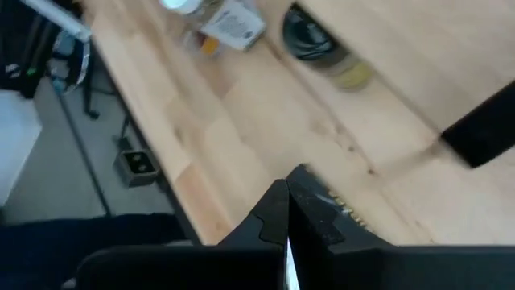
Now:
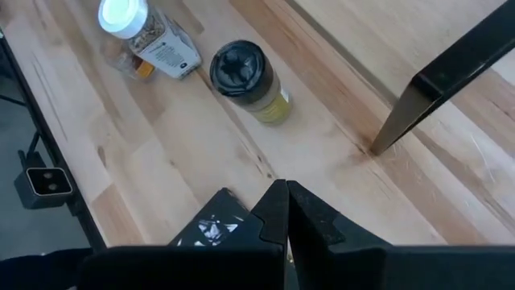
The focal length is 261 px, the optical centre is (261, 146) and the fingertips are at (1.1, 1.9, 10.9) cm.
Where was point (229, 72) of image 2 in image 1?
[301, 34]
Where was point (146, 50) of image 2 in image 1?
[208, 23]
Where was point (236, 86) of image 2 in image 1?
[312, 48]
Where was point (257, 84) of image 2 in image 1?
[333, 47]
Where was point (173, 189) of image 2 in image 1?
[247, 166]
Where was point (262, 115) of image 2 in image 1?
[343, 79]
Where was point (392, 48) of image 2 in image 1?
out of view
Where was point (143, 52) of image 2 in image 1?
[206, 26]
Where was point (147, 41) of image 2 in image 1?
[209, 13]
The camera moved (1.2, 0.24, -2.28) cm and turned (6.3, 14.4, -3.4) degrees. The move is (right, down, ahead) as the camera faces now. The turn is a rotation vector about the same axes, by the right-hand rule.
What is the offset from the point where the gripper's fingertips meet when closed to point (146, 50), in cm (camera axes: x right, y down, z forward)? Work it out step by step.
Match in image 1: (208, 23)
Lens distortion: small
With the camera's turn undone = (208, 23) rotated by (-6.3, -14.4, 3.4) degrees = (146, 43)
Shift in y = 43 - 50 = -7 px, too small to triangulate
Estimated depth ≈ 25.7 cm
Right of the camera ≈ -11.5 cm
Down from the camera ≈ -9.5 cm
From the fingertips = (right, down, depth) - fingertips = (-11.5, -9.5, 25.7) - (1.1, 1.9, 10.9) = (-12.6, -11.4, 14.8) cm
Between the fingers? no
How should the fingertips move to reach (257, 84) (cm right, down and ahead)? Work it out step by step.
Match in image 1: (333, 47)
Lens distortion: small, but the point shifts too little to triangulate reliably
Estimated depth ≈ 18.5 cm
Right of the camera = (x - centre x) × depth / focal length = (257 - 261) × 18.5 / 261 = -0.3 cm
Down from the camera = (y - centre y) × depth / focal length = (84 - 146) × 18.5 / 261 = -4.4 cm
From the fingertips = (right, down, depth) - fingertips = (-0.3, -4.4, 18.5) - (1.1, 1.9, 10.9) = (-1.4, -6.3, 7.6) cm
Between the fingers? no
